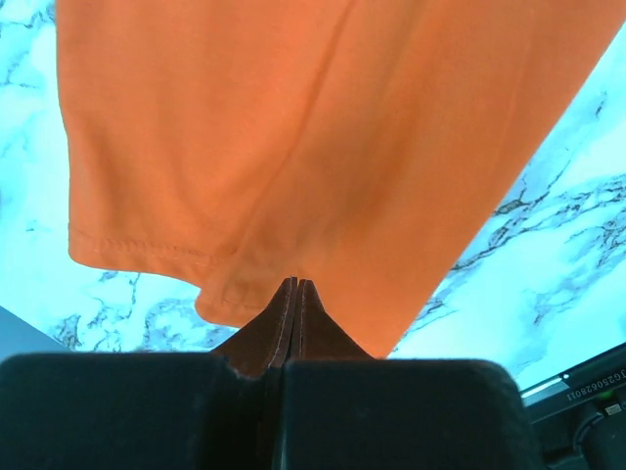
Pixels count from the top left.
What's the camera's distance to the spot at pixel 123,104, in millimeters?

Roughly 169 millimeters from the viewpoint.

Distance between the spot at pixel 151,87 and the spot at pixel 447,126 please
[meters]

I'd say 0.126 meters.

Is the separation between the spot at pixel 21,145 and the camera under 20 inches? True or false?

true

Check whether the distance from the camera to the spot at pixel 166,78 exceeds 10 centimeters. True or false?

true

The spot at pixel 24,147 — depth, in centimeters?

It's 19.9 centimeters away.

